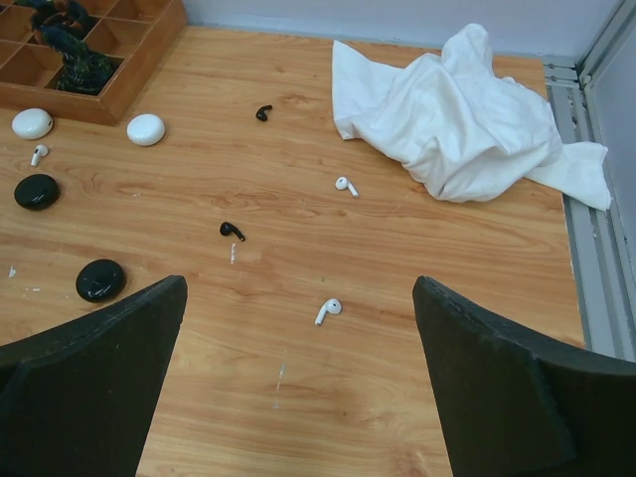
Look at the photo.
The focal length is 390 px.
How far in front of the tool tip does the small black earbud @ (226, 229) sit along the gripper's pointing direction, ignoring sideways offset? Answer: 21.6cm
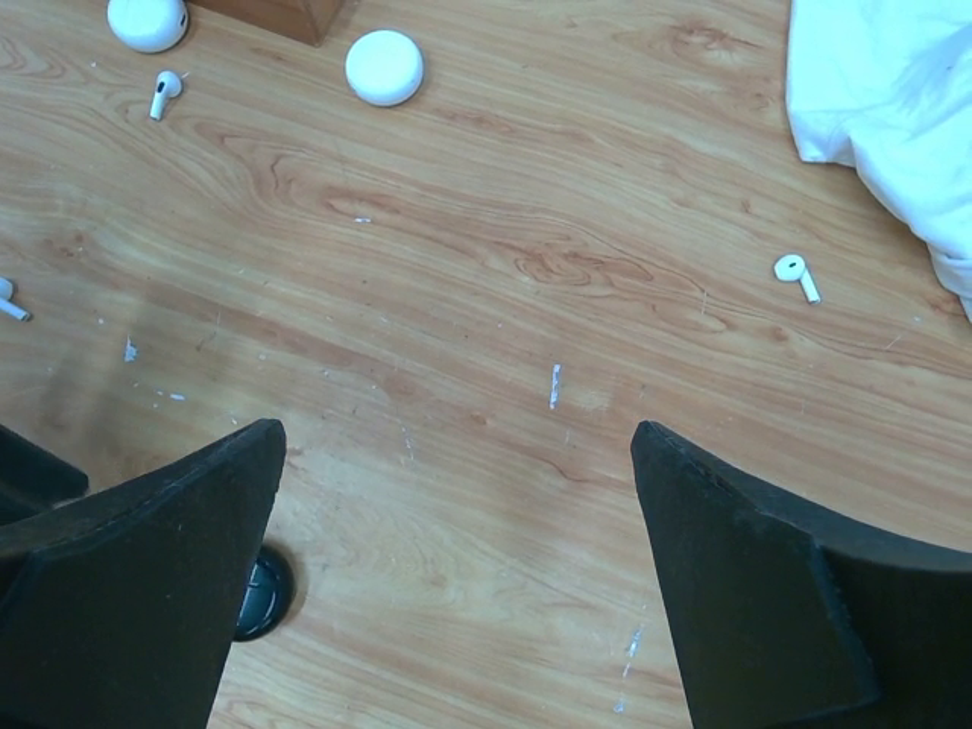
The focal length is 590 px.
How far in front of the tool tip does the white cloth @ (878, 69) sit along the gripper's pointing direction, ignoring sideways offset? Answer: 30.5cm
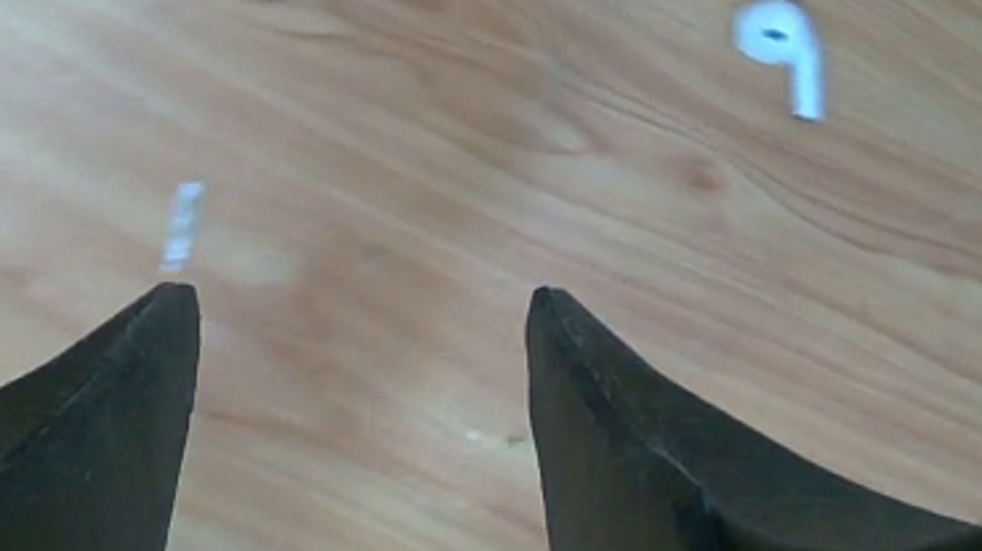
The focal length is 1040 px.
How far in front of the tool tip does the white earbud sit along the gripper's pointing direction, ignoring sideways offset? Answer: 11.0cm
